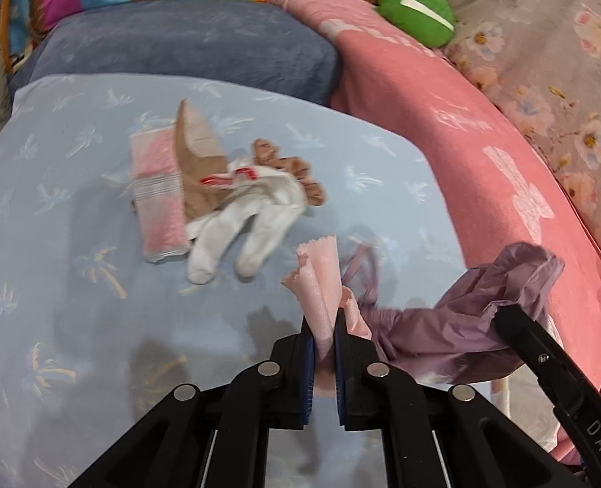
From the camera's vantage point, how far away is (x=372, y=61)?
1.612 feet

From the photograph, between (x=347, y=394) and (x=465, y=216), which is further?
(x=465, y=216)

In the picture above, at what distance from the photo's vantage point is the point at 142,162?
17.9 cm

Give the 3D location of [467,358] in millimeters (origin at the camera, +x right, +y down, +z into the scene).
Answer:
(97, 68, 130)

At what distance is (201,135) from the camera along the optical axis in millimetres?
202

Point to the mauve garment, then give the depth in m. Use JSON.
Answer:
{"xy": [464, 316], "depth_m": 0.128}

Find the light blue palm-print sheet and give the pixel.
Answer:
(74, 311)

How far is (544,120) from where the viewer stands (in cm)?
62.2

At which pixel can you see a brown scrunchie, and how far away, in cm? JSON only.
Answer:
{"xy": [289, 168], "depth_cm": 20.3}

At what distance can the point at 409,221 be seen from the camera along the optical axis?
0.309m

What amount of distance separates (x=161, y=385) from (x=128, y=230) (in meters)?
0.122

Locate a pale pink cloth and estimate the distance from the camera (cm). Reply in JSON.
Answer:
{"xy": [320, 273], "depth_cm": 10.7}

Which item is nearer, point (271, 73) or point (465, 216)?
point (465, 216)

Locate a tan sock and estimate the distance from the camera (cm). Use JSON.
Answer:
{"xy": [195, 159], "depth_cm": 19.8}

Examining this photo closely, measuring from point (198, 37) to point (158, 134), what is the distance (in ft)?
1.270

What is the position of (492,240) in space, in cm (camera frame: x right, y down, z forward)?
(32.6, -0.7, 38.7)

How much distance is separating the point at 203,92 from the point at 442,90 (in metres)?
0.543

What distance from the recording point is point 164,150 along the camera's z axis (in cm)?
18.5

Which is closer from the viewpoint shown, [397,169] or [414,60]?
[397,169]

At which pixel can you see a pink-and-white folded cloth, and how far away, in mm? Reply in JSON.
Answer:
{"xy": [157, 195], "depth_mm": 183}

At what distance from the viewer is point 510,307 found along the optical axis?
113 millimetres

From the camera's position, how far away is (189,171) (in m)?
0.194

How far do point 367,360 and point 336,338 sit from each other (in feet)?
0.054
